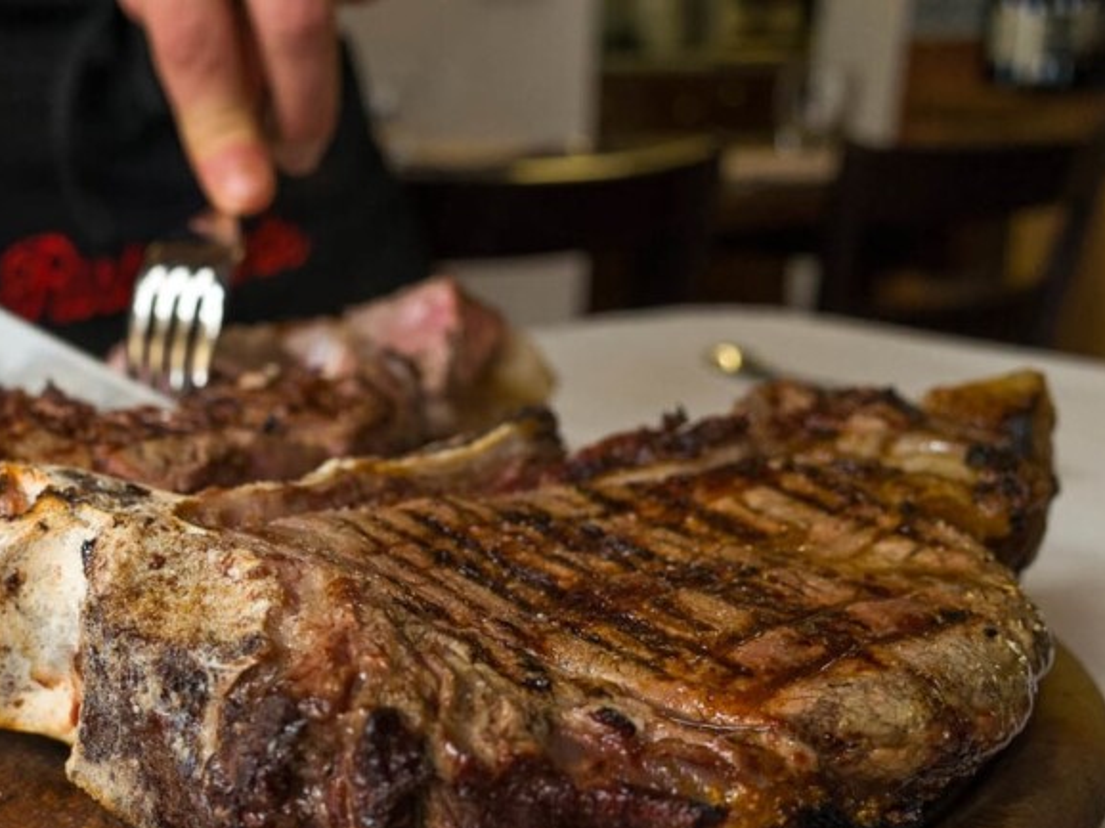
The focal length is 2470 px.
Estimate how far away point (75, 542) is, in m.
0.507
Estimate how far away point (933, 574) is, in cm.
52.4
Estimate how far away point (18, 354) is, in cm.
64.0
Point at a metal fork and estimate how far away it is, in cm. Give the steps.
Position in the image: (180, 308)
Opposite edges: (155, 387), (213, 226)
Span in the image = √((213 - 155)² + (387 - 226)²) = 171 px
Physical span ≈ 4.8 cm
Depth = focal length × physical span / span in the image = 2470 × 4.8 / 171 = 69.3 cm
